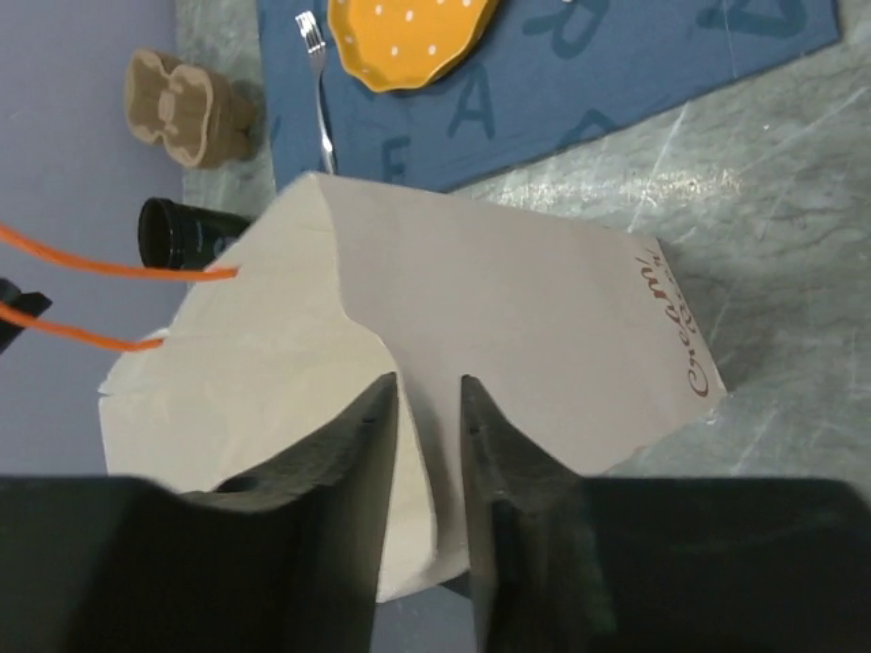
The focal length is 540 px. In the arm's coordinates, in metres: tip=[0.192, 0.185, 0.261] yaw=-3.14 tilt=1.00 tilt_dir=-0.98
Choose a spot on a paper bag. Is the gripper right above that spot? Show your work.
Paper bag: at (566, 313)
Where the gripper would land: (450, 384)
Offset right in the picture ≈ -0.009 m, ignoring height (the point only appears right of the landing spot because of the viewpoint)
Offset up in the picture ≈ 0.016 m
Picture right, in the arm's axes = (cos(yaw), sin(yaw)) = (cos(-3.14), sin(-3.14)) = (-1.000, -0.002)
Picture up, in the arm's axes = (-sin(yaw), cos(yaw)) = (0.002, -1.000)
Move = offset right * picture right + offset up * picture up = -0.009 * (-1.000, -0.002) + 0.016 * (0.002, -1.000) = (0.009, -0.016) m
New position = tip + move = (0.192, 0.185) + (0.009, -0.016) = (0.201, 0.169) m
Distance to move = sqrt(0.009^2 + (-0.016)^2) = 0.018 m
Lined up (within 0.02 m)? 0.018 < 0.02, so yes
